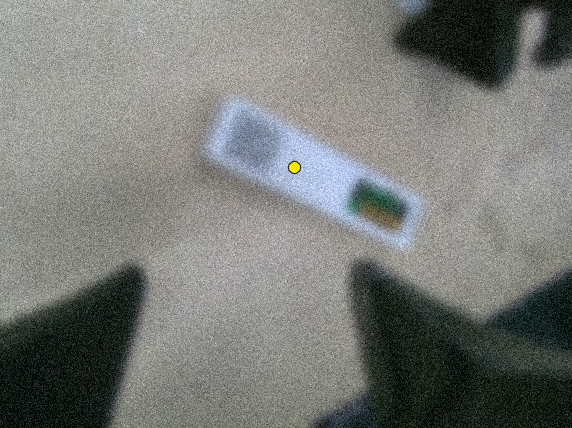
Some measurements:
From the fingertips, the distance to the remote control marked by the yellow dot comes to 0.091 m.
